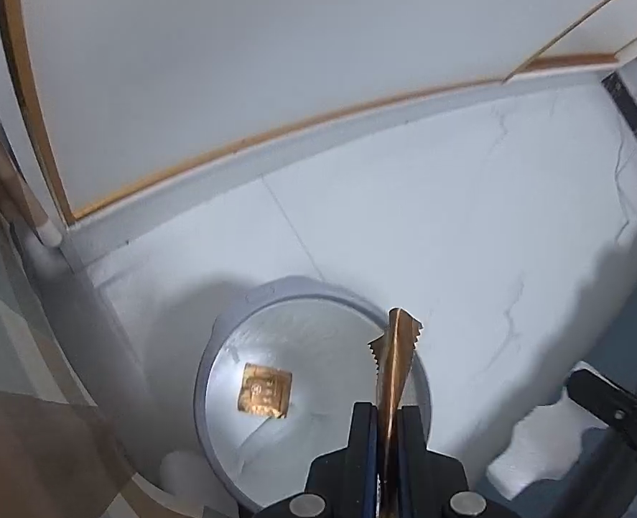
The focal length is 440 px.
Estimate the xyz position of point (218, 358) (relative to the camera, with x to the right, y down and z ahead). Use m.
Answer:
(-0.078, 0.074, 0.330)

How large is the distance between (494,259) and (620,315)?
34.6cm

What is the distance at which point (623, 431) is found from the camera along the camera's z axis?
17.0 centimetres

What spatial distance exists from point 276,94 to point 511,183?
1.938 feet

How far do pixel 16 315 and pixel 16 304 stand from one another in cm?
2.2

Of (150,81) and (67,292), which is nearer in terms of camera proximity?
(150,81)

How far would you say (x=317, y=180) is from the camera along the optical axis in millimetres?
683

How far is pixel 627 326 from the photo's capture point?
0.71m

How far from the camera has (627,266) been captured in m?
0.92

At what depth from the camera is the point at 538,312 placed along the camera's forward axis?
29.86 inches

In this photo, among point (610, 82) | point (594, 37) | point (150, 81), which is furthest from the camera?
point (610, 82)

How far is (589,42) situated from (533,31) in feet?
1.38

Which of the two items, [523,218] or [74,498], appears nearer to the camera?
[74,498]

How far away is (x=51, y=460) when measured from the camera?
143mm

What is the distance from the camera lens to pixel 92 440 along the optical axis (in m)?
0.24

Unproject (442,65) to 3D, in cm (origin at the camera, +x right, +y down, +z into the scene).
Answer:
(16.6, -28.1, 57.6)

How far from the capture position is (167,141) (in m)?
0.41

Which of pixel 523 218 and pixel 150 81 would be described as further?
pixel 523 218

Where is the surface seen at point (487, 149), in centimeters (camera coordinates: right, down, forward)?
(34.1, -23.4, 84.8)

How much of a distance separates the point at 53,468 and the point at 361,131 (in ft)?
2.17

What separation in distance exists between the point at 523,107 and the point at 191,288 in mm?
860

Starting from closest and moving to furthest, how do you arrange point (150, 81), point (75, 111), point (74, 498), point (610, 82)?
point (74, 498), point (75, 111), point (150, 81), point (610, 82)

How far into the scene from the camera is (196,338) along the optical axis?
553 millimetres
